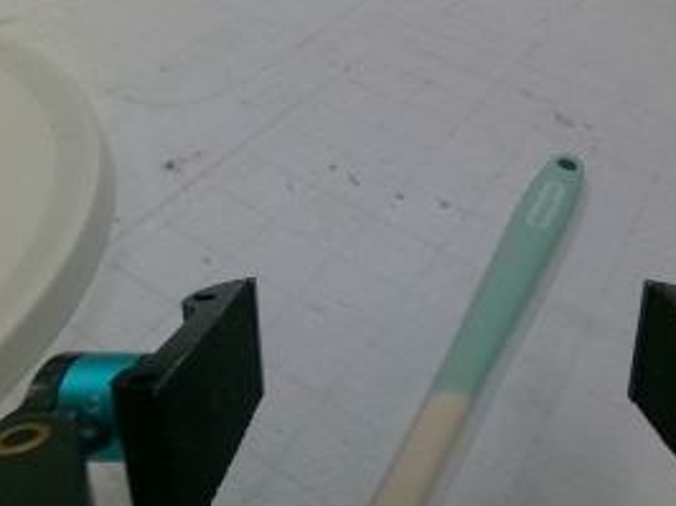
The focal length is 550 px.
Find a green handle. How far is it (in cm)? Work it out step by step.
Location: (534, 232)
Endpoints: (488, 265), (533, 287)
Size in the image = sqrt((533 - 488)^2 + (287 - 265)^2) = 50 px
Actual size ≈ 1.5 cm
Distance = focal length * actual size / size in the image = 550 * 1.5 / 50 = 16.5 cm
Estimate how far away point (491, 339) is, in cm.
14.5
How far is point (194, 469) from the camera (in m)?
0.074
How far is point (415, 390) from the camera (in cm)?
13.6
